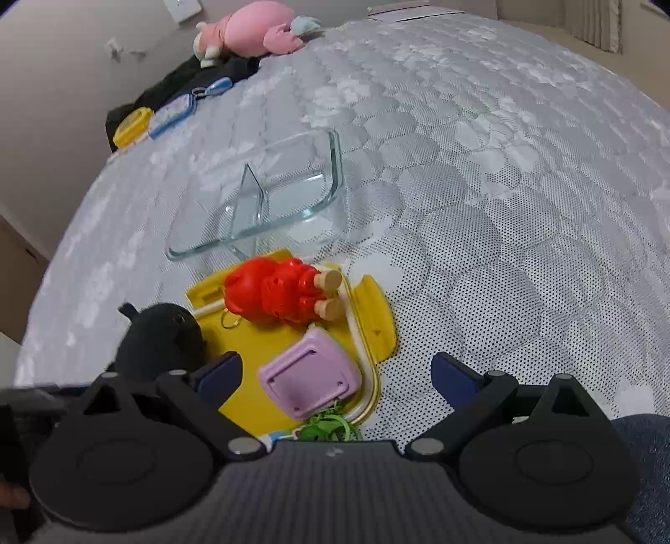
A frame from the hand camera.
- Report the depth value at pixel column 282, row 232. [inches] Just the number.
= 12.6
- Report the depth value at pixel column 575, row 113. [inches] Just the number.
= 11.7
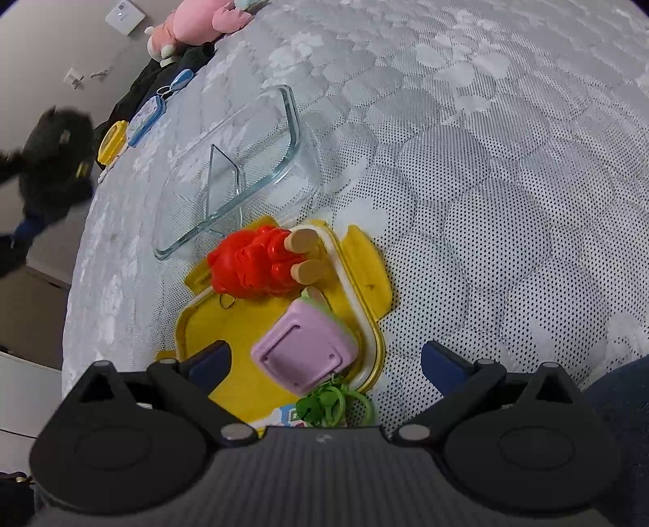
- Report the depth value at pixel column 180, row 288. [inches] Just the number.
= 12.3
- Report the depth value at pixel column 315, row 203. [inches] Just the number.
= 10.0
